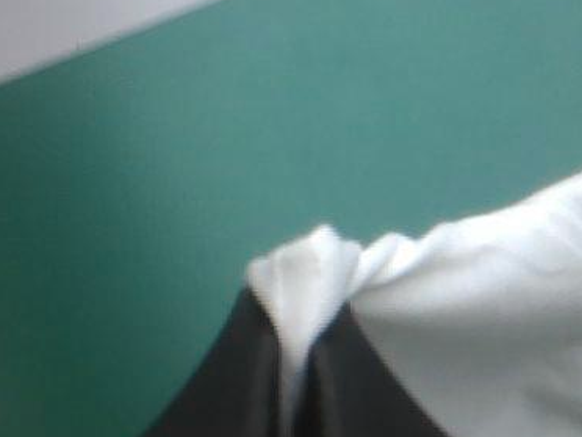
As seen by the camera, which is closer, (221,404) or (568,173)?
(221,404)

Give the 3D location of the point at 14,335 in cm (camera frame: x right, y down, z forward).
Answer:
(-19.9, 8.3, 57.2)

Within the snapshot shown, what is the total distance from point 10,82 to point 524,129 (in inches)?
17.84

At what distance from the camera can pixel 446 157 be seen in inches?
23.98

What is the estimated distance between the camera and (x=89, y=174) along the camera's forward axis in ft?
2.087

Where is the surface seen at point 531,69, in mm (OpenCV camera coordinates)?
(203, -126, 647)

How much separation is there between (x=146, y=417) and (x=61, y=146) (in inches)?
9.76

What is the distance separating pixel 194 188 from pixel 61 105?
0.158 metres

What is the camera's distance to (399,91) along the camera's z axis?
2.128 ft

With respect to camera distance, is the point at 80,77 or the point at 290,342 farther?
the point at 80,77

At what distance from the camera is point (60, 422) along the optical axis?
0.537m

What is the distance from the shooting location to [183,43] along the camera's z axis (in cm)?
70.2

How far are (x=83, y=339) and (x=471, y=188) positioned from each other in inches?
12.05

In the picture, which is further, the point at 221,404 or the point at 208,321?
the point at 208,321

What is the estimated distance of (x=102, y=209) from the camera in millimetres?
618

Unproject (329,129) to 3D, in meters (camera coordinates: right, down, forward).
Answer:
(0.032, -0.074, 0.636)

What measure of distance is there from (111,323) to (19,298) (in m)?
0.077

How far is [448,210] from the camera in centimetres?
58.4

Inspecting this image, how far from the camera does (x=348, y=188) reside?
603 millimetres

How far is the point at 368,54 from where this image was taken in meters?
0.674

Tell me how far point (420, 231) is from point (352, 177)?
0.070 meters
